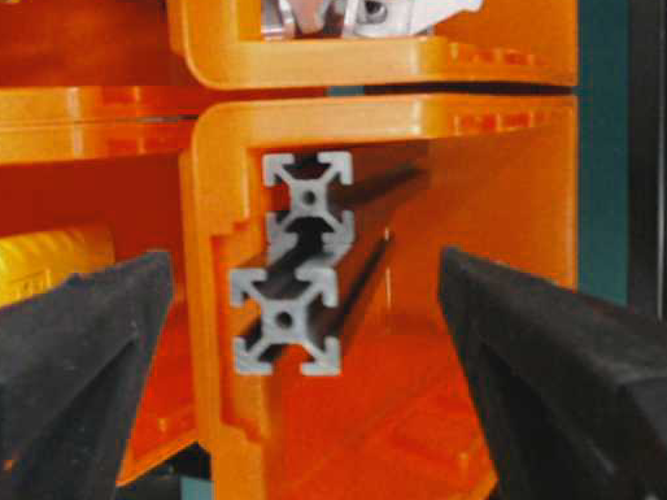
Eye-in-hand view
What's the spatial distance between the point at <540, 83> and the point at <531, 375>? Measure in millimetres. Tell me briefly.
About 180 mm, straight-line.
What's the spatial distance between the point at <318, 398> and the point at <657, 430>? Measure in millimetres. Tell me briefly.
About 185 mm, straight-line.
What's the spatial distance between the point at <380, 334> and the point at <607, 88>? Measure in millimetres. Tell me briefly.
About 121 mm, straight-line.
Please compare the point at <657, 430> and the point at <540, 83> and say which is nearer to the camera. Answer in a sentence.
The point at <657, 430> is nearer the lens.
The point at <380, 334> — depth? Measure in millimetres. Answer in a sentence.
The depth is 328 mm.
